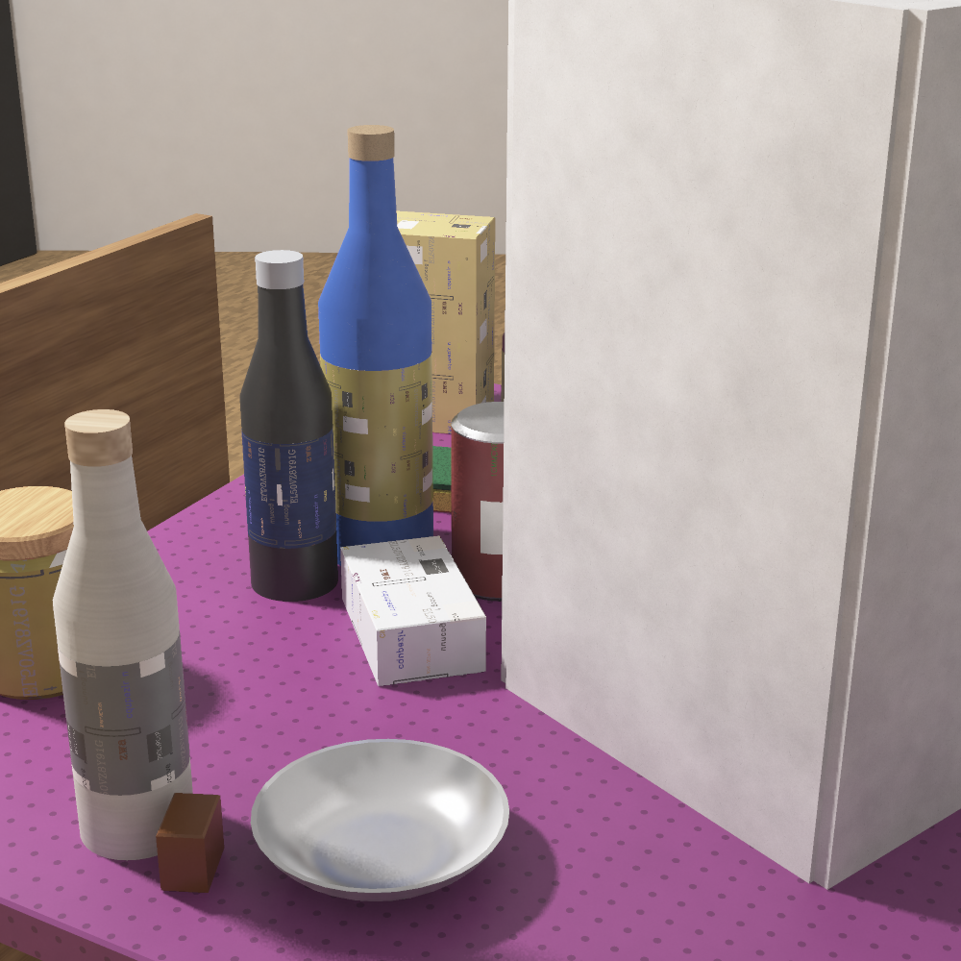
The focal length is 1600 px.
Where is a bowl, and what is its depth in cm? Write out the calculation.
Pixel: (380, 819)
Endpoints: (251, 820), (507, 820)
Size in the image = 507 - 251 = 256 px
Real size ≈ 13.0 cm
Distance = focal length * real size / size in the image = 1600 * 13.0 / 256 = 81.2 cm
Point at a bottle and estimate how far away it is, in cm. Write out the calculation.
Pixel: (118, 651)
Endpoints: (98, 409), (137, 859)
Size in the image = sqrt((137 - 98)^2 + (859 - 409)^2) = 452 px
Real size ≈ 23.6 cm
Distance = focal length * real size / size in the image = 1600 * 23.6 / 452 = 83.5 cm
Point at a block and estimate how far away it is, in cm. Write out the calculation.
Pixel: (190, 843)
Endpoints: (189, 794), (189, 891)
Size in the image = 891 - 794 = 97 px
Real size ≈ 4.8 cm
Distance = focal length * real size / size in the image = 1600 * 4.8 / 97 = 79.2 cm
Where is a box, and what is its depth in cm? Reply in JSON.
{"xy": [412, 610], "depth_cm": 98.3}
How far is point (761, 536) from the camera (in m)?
0.770
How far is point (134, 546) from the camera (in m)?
0.769
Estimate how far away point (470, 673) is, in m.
0.991
